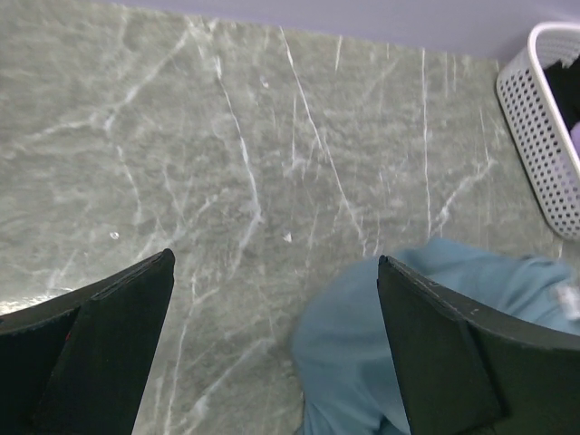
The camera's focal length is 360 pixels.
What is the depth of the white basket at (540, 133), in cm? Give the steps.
Actual size ≈ 26.0 cm
Edge pixels: (538, 25), (538, 199)
Size in the image = 199 - 25 = 174 px
Distance = focal length * actual size / size in the image = 360 * 26.0 / 174 = 53.8 cm
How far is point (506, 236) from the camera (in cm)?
51.2
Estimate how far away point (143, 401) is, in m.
0.311
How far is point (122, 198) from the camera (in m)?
0.350
